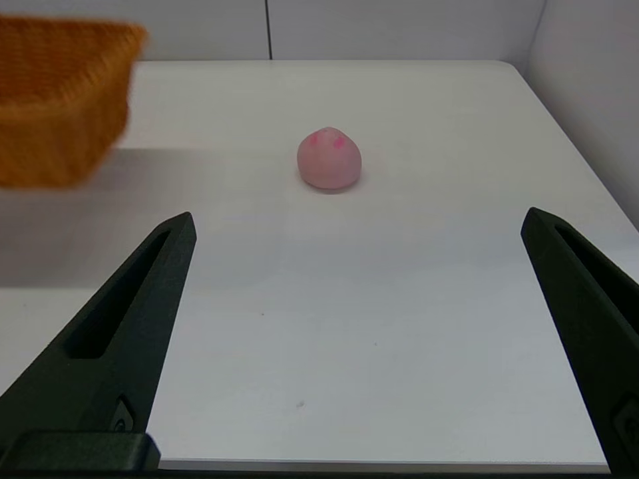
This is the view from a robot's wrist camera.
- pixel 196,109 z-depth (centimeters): 58.3
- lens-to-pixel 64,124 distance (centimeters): 29.1
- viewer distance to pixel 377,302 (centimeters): 34.2
